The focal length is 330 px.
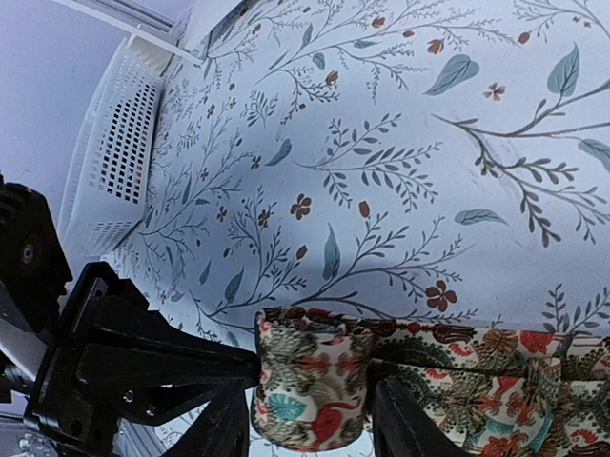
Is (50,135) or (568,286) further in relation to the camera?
(50,135)

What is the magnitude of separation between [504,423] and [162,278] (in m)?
0.338

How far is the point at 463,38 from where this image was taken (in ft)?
0.479

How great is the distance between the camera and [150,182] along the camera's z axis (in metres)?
0.425

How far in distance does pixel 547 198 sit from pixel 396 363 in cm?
9.7

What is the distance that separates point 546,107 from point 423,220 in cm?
8.2

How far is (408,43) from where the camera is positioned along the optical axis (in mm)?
171

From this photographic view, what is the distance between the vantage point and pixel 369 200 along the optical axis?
0.172 m

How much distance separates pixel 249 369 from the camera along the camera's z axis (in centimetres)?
12.9

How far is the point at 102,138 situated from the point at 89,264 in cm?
27.7

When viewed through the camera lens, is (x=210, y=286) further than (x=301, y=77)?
Yes

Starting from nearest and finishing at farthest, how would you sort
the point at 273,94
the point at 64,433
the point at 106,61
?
the point at 64,433
the point at 273,94
the point at 106,61

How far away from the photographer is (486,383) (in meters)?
0.103

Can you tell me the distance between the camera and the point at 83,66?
55.9cm

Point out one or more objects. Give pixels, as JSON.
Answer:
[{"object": "tie", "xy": [496, 371]}]

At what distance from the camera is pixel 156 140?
446mm

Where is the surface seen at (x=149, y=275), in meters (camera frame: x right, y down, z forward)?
(-0.193, 0.060, 0.364)

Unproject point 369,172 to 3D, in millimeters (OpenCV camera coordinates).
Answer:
(34, -29, 175)
